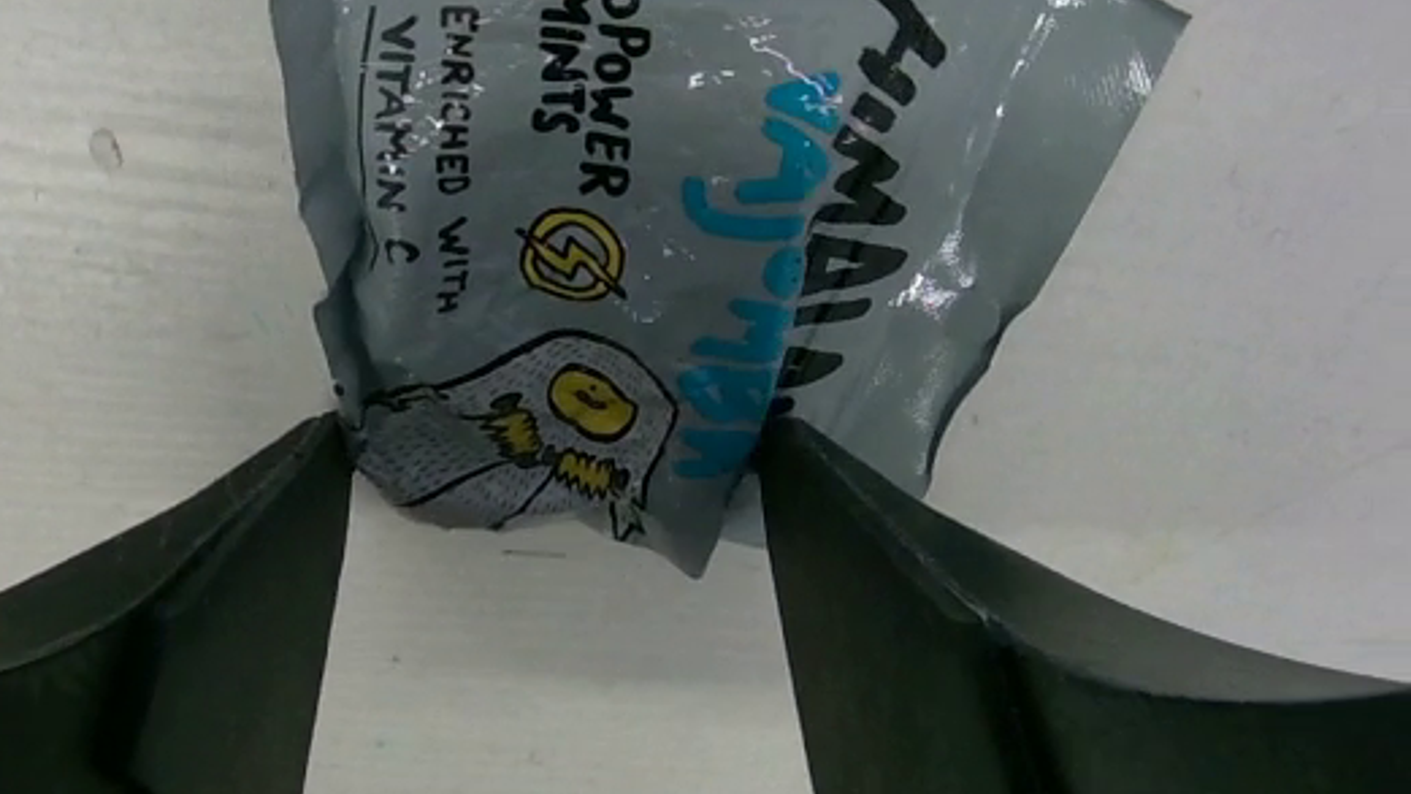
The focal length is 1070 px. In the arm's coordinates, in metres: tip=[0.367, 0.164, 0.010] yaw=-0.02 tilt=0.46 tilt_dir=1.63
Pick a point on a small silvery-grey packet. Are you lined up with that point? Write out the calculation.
Small silvery-grey packet: at (681, 193)
Spot straight below the gripper: (556, 445)
Gap right in the picture ~ 0.014 m
Gap up in the picture ~ 0.043 m
Picture right, in the arm's axes = (cos(yaw), sin(yaw)) = (cos(-0.02), sin(-0.02)) = (1.000, -0.020)
Picture up, in the arm's axes = (-sin(yaw), cos(yaw)) = (0.020, 1.000)
Move = gap right * picture right + gap up * picture up = 0.014 * (1.000, -0.020) + 0.043 * (0.020, 1.000) = (0.015, 0.043) m
Goal = tip + move = (0.367, 0.164) + (0.015, 0.043) = (0.382, 0.207) m
Length of the move = sqrt(0.015**2 + 0.043**2) = 0.046 m
Lined up (within 0.02 m)? 0.046 >= 0.02, so no
